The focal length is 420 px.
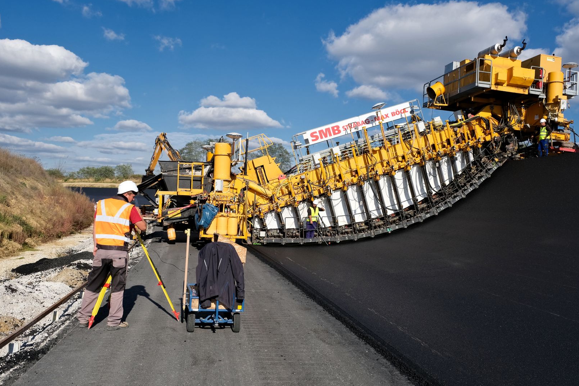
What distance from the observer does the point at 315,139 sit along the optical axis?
18014mm

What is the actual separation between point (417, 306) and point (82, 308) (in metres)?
5.00

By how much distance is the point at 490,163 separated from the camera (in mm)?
13629

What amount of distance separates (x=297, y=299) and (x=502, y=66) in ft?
35.9

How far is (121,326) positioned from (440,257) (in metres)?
7.21

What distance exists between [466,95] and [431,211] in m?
4.40

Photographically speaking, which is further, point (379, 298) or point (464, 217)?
point (464, 217)

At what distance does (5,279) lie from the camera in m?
8.92

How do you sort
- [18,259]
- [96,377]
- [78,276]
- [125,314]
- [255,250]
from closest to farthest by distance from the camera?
[96,377] < [125,314] < [78,276] < [18,259] < [255,250]

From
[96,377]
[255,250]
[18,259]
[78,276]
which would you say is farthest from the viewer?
[255,250]

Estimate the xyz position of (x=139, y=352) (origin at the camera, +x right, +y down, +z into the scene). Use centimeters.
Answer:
(-174, 184, 482)

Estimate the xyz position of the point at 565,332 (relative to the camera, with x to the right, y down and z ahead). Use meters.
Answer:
(3.50, 1.77, 5.27)

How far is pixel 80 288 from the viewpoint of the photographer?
798cm

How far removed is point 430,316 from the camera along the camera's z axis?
6266mm

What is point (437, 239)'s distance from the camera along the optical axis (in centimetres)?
1147

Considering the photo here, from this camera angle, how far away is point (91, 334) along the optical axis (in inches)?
212

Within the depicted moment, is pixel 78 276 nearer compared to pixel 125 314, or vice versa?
pixel 125 314

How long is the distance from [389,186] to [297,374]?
1086 centimetres

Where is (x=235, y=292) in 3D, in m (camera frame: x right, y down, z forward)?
(-0.73, 1.35, 5.67)

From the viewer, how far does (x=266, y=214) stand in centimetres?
1463

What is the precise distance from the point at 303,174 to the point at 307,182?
14.8 inches

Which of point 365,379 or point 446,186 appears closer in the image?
point 365,379

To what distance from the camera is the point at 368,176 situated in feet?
46.7
